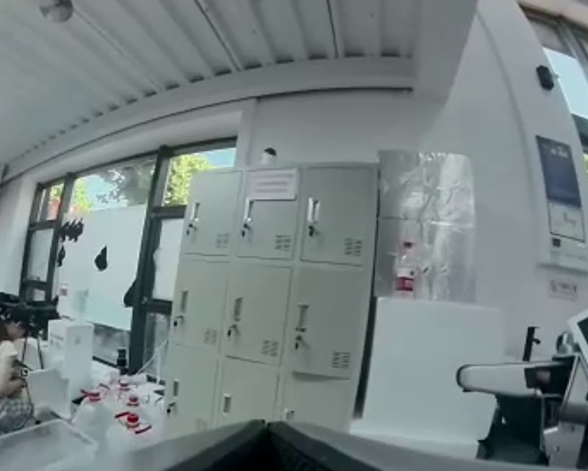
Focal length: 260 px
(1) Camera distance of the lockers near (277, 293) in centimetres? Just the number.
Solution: 105
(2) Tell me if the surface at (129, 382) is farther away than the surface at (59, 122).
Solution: no
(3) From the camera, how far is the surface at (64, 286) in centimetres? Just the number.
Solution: 162
